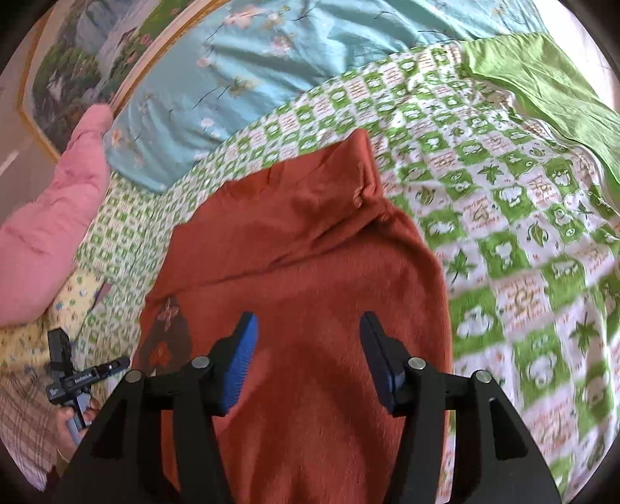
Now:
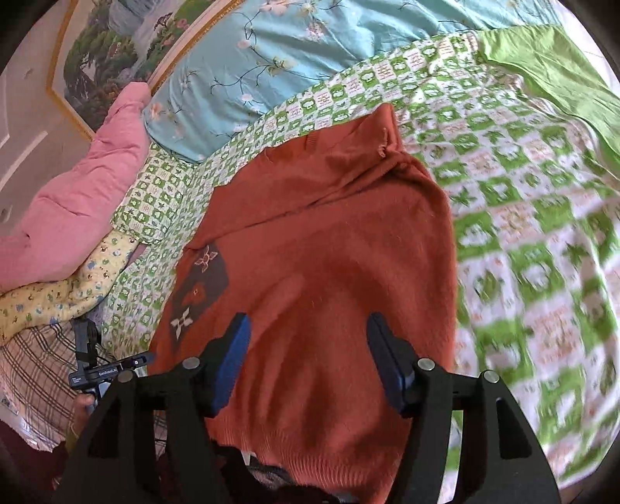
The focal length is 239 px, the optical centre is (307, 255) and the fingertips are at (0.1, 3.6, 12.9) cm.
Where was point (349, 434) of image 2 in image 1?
out of view
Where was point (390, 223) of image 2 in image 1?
[371, 300]
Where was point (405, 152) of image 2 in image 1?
[385, 199]
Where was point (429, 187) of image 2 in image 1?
[418, 251]
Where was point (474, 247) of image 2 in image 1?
[474, 337]
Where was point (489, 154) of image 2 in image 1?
[488, 199]
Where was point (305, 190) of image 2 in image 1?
[270, 242]
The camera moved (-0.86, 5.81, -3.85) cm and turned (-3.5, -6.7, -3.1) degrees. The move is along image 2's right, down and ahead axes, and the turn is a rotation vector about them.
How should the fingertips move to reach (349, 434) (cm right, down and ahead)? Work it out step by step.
Match in image 1: out of view, so can't triangulate
Depth by eye ≈ 12.4 cm
Right of the camera ≈ 2.8 cm
Down from the camera ≈ 11.9 cm
Offset = (right, down, depth) - fingertips = (2.8, 11.9, 12.4) - (0.1, 3.6, 12.9) = (2.7, 8.3, -0.5) cm
Between the fingers? no
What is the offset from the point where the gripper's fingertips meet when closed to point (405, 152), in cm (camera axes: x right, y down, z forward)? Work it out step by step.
Match in image 1: (385, 199)
Lens distortion: too large to triangulate
Depth by eye ≈ 23.9 cm
Right of the camera ≈ 11.2 cm
Down from the camera ≈ -11.8 cm
Offset = (right, down, depth) - fingertips = (11.2, -11.8, 23.9) - (0.1, 3.6, 12.9) = (11.1, -15.4, 11.0) cm
Between the fingers? no
